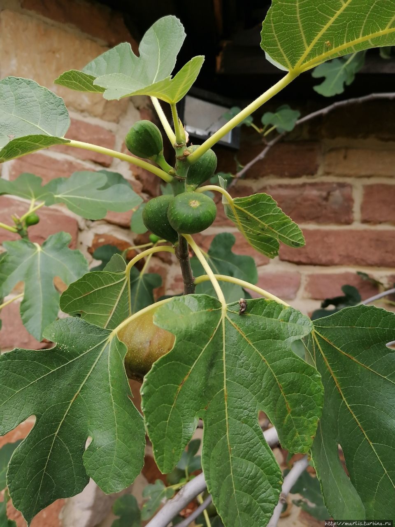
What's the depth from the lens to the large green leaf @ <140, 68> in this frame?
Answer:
37.7 centimeters
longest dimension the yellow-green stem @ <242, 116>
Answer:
9.3 centimeters
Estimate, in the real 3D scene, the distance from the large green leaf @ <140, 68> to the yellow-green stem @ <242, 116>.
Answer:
8.2 centimeters
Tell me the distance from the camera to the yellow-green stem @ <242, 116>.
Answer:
35.6 centimeters
